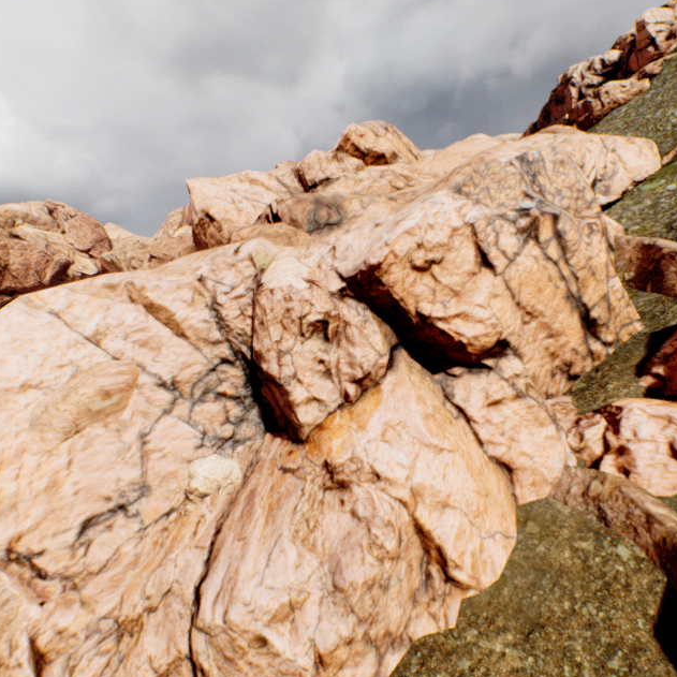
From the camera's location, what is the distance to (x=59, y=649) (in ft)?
54.8

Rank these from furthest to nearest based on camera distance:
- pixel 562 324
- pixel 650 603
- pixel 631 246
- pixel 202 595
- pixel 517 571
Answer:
pixel 631 246 → pixel 562 324 → pixel 202 595 → pixel 517 571 → pixel 650 603

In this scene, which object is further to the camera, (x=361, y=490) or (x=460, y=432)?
(x=460, y=432)

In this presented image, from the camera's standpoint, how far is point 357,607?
13922 mm

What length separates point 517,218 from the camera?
20.2m

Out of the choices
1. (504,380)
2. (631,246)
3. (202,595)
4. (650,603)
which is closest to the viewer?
(650,603)

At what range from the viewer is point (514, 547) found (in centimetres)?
1592

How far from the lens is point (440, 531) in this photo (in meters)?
15.8

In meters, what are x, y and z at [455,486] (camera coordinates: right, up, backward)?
(5.62, -7.10, -16.50)

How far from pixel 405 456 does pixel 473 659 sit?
767 centimetres

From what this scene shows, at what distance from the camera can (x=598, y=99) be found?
68189 millimetres

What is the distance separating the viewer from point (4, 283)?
75.9m

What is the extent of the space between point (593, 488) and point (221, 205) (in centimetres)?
3569

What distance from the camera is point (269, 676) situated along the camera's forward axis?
1355cm

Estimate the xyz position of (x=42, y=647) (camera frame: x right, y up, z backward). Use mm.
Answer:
(-14316, -14921, -16465)

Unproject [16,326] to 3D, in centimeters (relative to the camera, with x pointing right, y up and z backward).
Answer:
(-2148, 81, -2280)

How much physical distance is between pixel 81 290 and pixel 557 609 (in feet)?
107

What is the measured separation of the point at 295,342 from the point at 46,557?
1928 centimetres

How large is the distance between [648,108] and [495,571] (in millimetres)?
74880

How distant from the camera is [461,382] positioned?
20.2m

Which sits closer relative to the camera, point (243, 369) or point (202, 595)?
point (202, 595)

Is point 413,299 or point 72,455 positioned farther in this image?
point 72,455

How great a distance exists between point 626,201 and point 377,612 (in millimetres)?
42663
